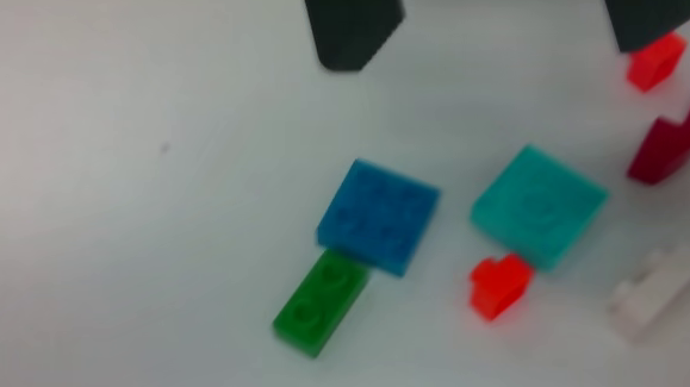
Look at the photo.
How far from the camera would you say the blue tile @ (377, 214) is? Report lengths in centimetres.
Around 24.0 centimetres.
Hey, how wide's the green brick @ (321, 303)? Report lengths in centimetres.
Maybe 1.7 centimetres.
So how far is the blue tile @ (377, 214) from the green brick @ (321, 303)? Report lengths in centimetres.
Looks like 3.6 centimetres.
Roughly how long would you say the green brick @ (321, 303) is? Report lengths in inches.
Probably 1.3 inches.
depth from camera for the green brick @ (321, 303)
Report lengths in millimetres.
I'd say 227 millimetres.
